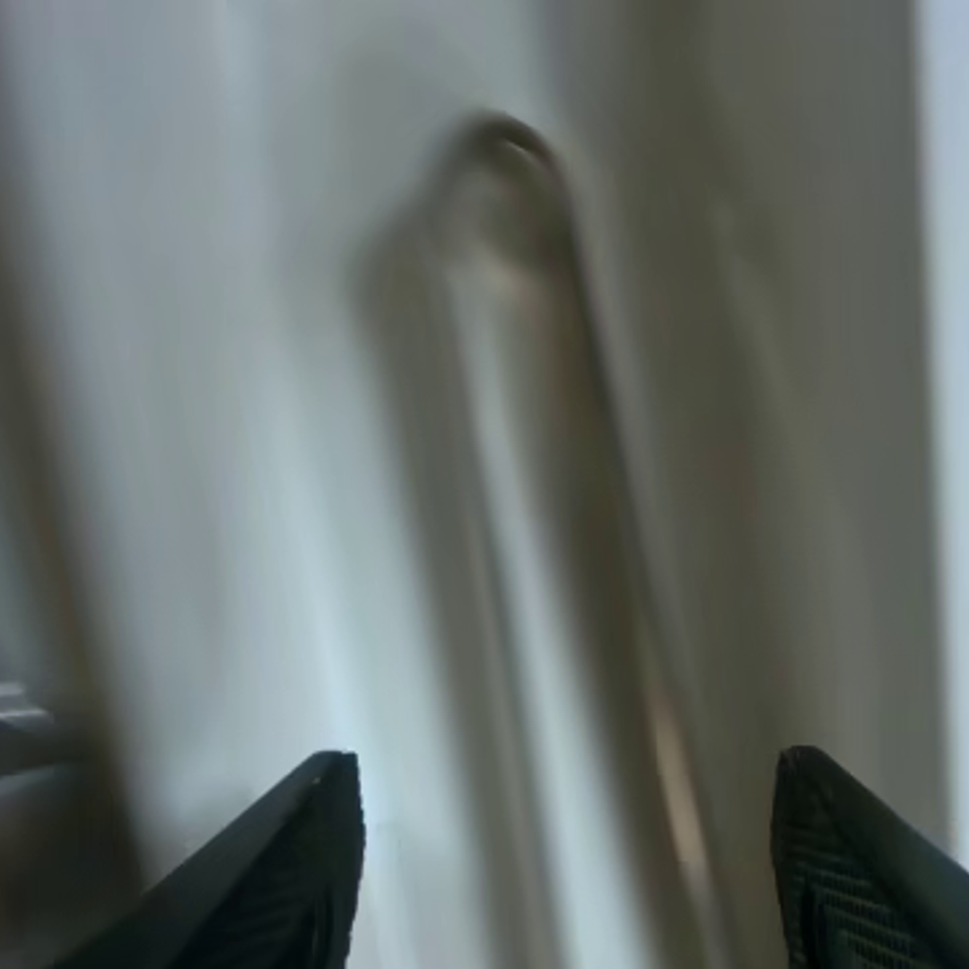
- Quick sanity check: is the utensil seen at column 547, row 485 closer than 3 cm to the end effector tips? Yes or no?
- No.
